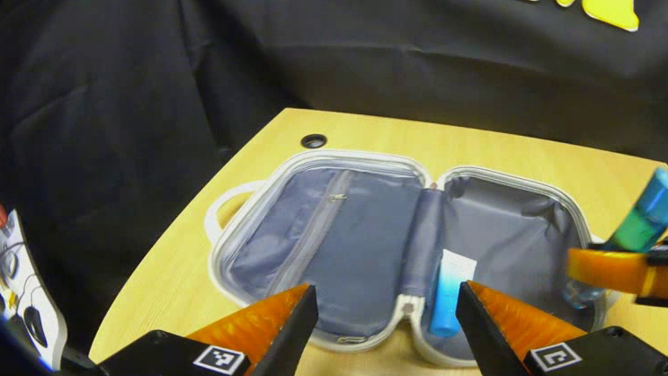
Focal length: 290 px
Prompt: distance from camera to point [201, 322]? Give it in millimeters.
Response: about 278 millimeters

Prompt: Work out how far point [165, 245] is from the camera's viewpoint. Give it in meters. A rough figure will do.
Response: about 0.37 meters

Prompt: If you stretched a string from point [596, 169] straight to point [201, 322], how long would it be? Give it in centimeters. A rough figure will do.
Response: about 78 centimeters

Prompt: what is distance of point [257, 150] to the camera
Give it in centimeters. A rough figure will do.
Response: about 55 centimeters

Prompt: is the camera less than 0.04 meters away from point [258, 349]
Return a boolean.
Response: false

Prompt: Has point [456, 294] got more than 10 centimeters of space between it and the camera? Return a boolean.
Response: true

